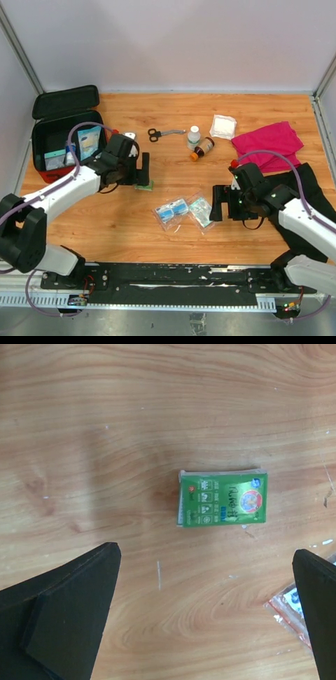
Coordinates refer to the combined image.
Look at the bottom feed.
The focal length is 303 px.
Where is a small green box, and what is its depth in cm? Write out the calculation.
Position in the image: (223, 498)
Opposite edges: (178, 499), (267, 497)
Size in the image = sqrt((267 - 178)^2 + (499 - 497)^2) = 89 px
Actual size: about 5.8 cm
Distance from the camera = focal length * actual size / size in the image = 303 * 5.8 / 89 = 19.7 cm
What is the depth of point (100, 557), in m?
0.124
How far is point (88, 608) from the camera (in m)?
0.113
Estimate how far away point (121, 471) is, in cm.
19.6
